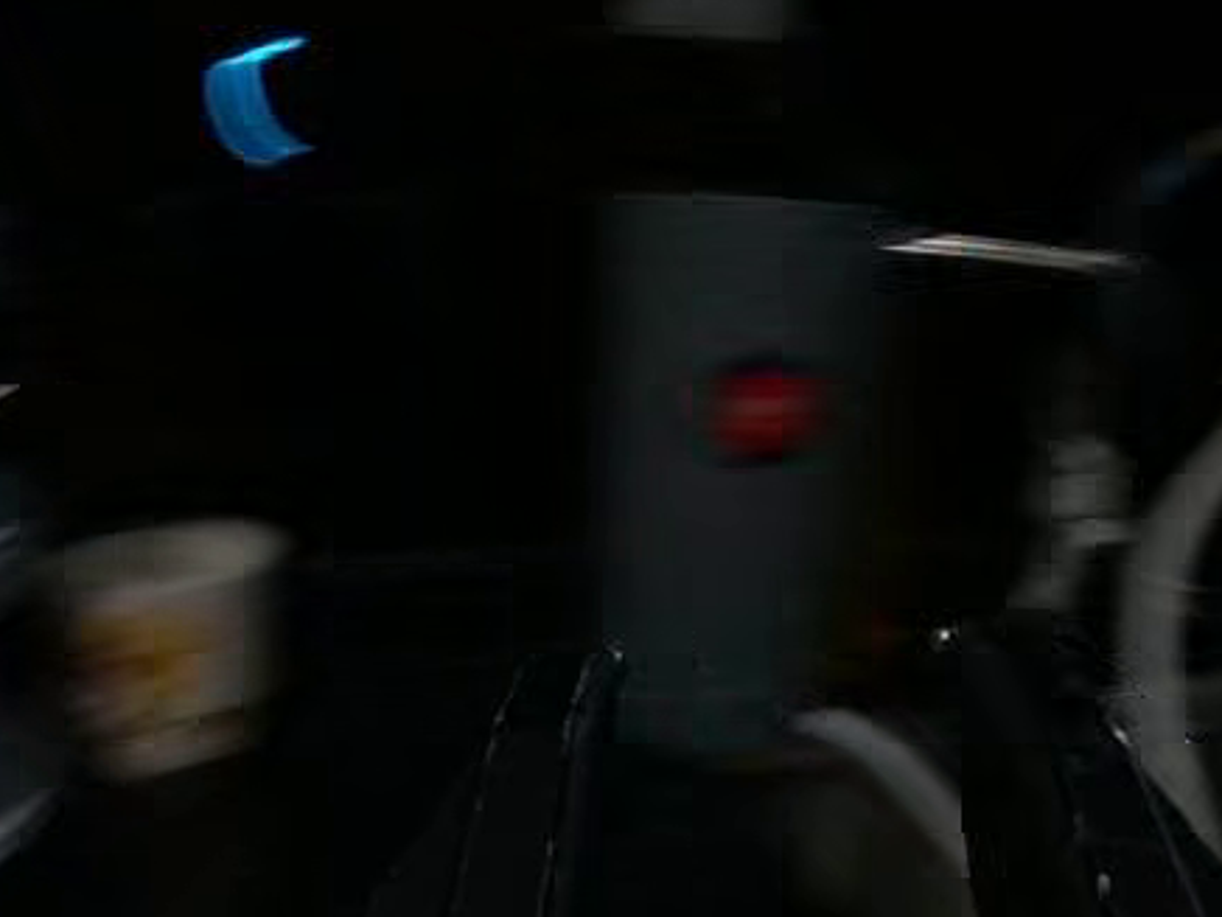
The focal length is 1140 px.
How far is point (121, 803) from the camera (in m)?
0.457
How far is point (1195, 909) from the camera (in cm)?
7.0
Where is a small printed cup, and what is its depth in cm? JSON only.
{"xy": [172, 637], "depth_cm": 45.2}
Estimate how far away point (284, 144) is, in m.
0.527
